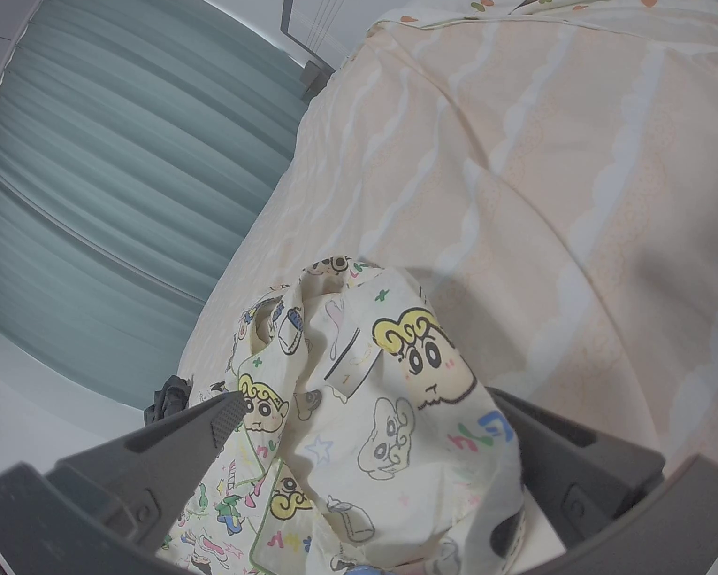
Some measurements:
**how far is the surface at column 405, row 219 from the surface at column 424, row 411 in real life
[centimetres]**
14.2cm.

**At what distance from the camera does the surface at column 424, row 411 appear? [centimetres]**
8.4cm.

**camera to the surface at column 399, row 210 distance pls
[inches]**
7.6in.

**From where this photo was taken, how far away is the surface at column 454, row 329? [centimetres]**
12.4cm.

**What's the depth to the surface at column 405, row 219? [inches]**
7.3in.

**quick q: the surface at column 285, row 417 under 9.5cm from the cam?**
No.

